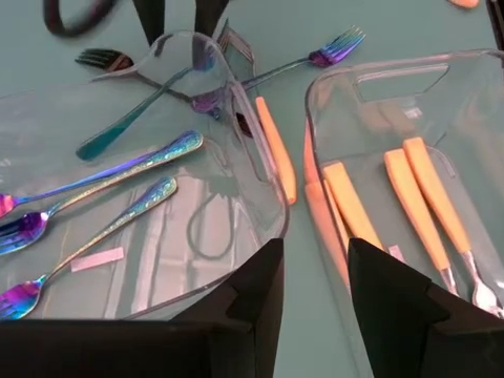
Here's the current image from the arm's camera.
Input: Where do I need to move, side to side and up and down, to be pointing at the iridescent fork seen at (x=11, y=306), in cm?
Output: Shift 20.5 cm to the left and 10.3 cm down.
Input: Estimate how much forward motion is left before the fingertips draw even with the iridescent fork seen at (x=11, y=306). In cm, please.
Output: Around 10.0 cm to go.
